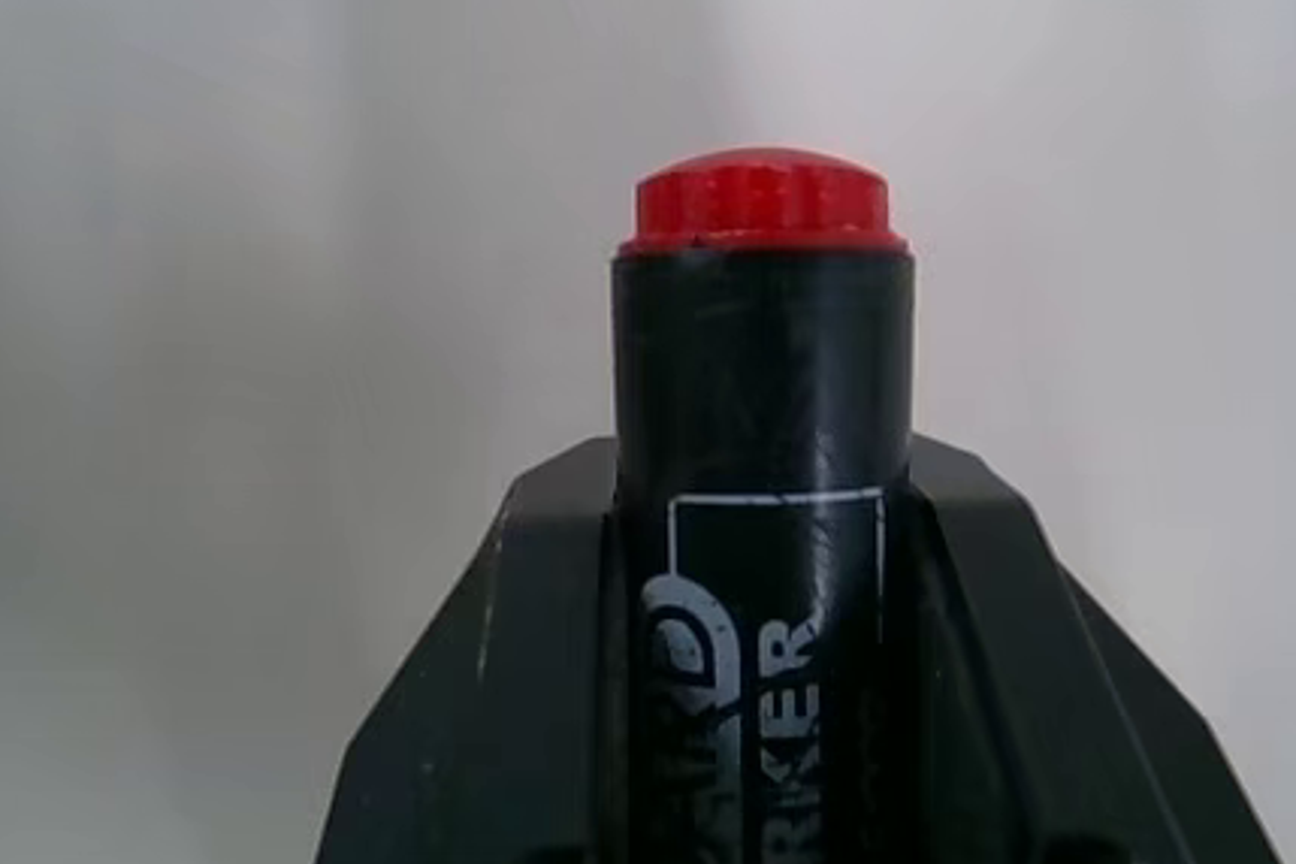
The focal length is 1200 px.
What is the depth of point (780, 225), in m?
0.072
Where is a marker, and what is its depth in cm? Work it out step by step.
Position in the image: (765, 264)
Endpoints: (632, 626), (889, 626)
Size in pixels = 889 − 632 = 257 px
Physical size ≈ 1.6 cm
Depth = focal length × physical size ÷ size in pixels = 1200 × 1.6 ÷ 257 = 7.5 cm
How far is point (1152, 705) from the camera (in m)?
0.062
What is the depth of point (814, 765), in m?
0.070
